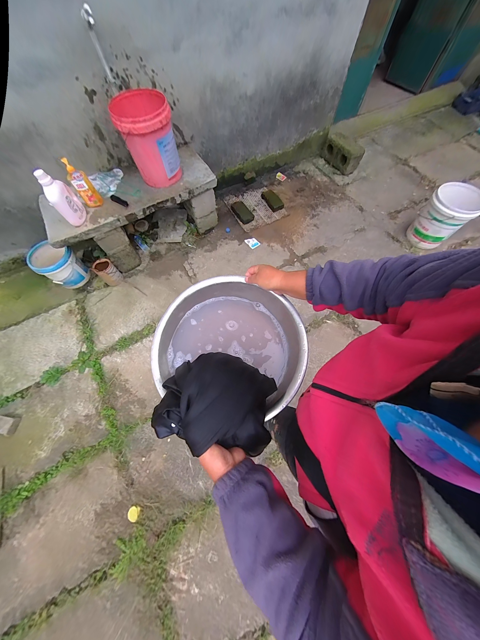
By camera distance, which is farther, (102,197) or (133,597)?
(102,197)

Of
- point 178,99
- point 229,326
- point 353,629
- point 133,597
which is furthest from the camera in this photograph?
point 178,99

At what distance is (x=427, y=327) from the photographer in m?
0.23

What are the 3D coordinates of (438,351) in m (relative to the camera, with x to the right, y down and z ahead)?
(0.178, 0.028, 0.188)

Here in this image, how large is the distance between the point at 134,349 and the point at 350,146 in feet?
8.16

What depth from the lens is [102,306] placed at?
158.6 centimetres

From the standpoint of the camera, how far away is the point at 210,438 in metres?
0.34

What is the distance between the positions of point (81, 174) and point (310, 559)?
1761mm

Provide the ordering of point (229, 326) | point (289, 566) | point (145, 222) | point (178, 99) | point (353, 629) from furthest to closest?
point (145, 222) > point (178, 99) > point (229, 326) > point (289, 566) > point (353, 629)

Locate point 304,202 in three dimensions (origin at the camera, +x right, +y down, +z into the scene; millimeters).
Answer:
(596, -1081, 1935)

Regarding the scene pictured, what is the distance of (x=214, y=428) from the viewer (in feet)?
1.13

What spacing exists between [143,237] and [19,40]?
3.401 feet

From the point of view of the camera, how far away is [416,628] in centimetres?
12.7

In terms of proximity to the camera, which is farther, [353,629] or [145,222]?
[145,222]

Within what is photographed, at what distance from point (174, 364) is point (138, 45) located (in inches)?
66.66

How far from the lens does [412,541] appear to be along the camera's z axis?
119mm

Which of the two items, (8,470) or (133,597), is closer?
(133,597)

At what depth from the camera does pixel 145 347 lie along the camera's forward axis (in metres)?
1.44

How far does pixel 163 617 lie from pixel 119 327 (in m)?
1.49

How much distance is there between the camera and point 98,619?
37.48 inches

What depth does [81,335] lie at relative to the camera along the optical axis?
1.48 m

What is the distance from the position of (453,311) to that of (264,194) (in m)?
2.16

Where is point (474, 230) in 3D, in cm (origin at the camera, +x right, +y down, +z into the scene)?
(193.6, -73.5, 173.0)
